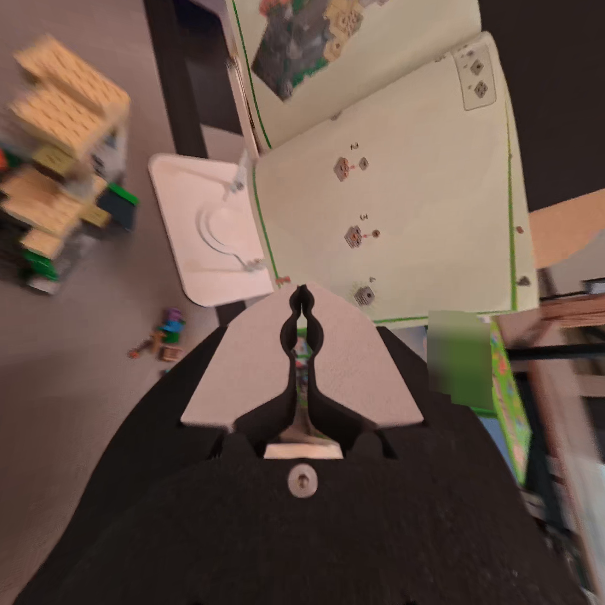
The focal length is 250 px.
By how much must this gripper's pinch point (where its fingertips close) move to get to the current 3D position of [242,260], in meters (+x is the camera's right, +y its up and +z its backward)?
(-0.094, 0.058, -0.251)

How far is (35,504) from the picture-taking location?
22.7 centimetres

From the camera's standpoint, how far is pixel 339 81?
204mm

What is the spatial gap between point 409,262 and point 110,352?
0.32m

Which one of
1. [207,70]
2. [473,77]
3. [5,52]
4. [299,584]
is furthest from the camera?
[207,70]

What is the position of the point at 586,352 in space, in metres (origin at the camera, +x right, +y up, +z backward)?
(0.985, -0.173, -0.880)

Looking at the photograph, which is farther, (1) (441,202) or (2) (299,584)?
(1) (441,202)

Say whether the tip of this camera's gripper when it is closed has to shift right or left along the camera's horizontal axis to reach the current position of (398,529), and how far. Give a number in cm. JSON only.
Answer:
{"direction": "right", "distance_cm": 1.6}

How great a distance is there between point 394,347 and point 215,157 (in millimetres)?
448

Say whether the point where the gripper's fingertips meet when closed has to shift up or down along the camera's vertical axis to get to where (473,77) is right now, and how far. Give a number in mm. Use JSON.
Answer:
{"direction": "up", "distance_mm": 131}

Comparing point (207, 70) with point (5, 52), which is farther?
point (207, 70)

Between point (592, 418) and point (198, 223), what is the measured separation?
2.58 m

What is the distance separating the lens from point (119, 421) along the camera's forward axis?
0.895 ft

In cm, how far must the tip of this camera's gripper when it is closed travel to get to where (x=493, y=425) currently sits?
22.1

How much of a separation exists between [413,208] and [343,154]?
64mm

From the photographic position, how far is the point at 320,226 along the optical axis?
198mm

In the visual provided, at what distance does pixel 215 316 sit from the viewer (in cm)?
35.9

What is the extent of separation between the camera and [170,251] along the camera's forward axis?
342 mm

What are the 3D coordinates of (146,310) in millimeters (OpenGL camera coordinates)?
(-191, -10, -310)

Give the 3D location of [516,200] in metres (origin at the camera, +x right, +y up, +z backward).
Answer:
(0.137, 0.065, -0.162)

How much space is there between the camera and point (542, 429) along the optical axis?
3.757 ft

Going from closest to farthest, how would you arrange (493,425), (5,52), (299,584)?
(299,584)
(493,425)
(5,52)

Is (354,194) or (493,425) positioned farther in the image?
(493,425)

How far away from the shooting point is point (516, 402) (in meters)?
0.27

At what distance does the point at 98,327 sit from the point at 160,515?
30.8 cm

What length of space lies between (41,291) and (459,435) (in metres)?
0.36

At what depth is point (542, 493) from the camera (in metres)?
1.17
